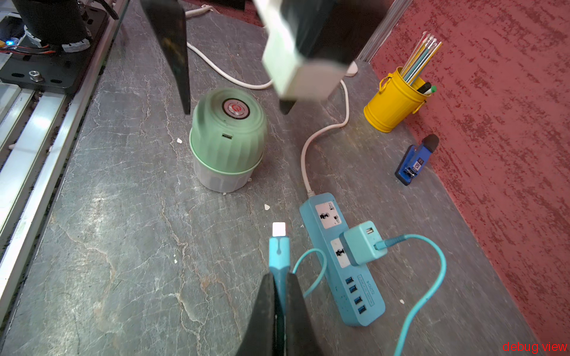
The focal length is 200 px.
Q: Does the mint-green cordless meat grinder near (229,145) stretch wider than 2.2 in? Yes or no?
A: Yes.
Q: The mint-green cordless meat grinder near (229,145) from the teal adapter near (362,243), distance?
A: 7.4 in.
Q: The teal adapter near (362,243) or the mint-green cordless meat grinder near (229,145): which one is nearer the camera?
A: The mint-green cordless meat grinder.
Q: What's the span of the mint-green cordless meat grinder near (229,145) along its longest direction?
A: 4.9 in.
